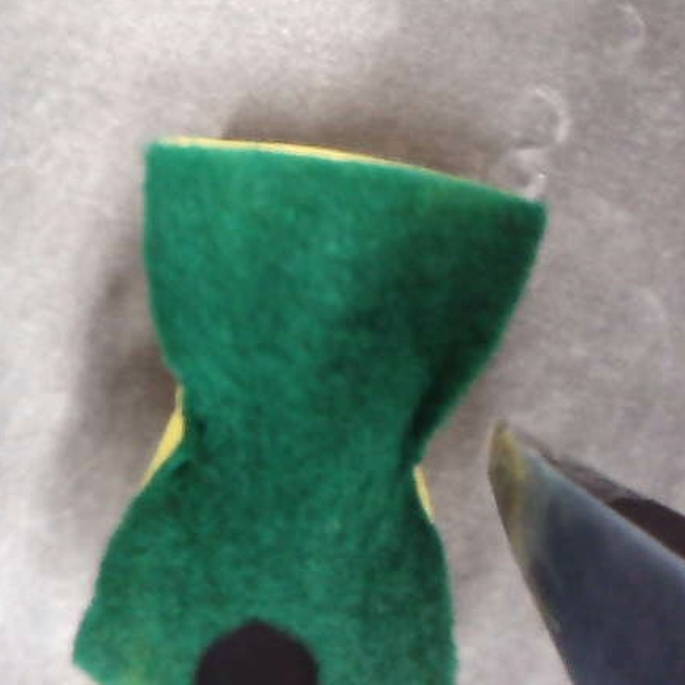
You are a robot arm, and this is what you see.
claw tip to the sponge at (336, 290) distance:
3.6 centimeters
